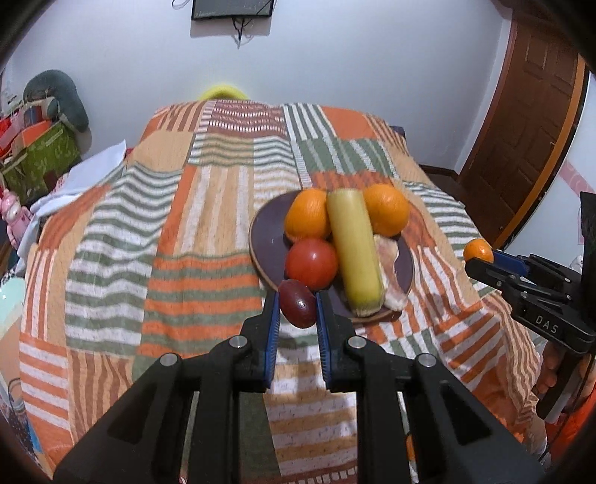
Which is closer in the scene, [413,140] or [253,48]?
[253,48]

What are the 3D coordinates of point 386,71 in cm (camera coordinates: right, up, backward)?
(55.1, 106.1, -106.7)

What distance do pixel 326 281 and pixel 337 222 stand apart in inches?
2.08

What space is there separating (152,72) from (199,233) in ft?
4.013

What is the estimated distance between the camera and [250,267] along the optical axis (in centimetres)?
22.3

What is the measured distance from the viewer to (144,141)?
1.091 feet

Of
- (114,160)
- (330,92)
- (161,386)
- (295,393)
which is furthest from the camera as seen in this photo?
(330,92)

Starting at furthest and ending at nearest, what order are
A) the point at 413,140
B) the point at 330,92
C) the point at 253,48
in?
the point at 413,140 > the point at 330,92 > the point at 253,48

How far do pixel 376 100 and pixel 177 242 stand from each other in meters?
1.495

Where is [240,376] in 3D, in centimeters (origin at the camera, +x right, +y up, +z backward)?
(-1.8, -4.3, -6.3)

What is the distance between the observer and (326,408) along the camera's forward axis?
5.78 inches

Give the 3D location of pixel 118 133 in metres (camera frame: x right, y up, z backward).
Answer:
(-1.070, 0.641, -0.949)

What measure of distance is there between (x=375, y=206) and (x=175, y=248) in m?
0.228

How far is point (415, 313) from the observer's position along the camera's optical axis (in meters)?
0.223

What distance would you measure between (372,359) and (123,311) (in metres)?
0.206

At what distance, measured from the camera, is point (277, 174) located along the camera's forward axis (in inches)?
13.83

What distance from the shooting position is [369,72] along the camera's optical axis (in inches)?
42.03

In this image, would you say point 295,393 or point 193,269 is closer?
point 295,393

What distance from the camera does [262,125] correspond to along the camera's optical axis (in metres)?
0.452

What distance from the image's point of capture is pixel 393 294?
7.94 inches

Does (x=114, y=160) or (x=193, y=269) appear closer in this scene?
(x=193, y=269)

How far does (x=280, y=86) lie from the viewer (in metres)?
1.065

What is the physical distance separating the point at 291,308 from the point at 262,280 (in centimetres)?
11.3
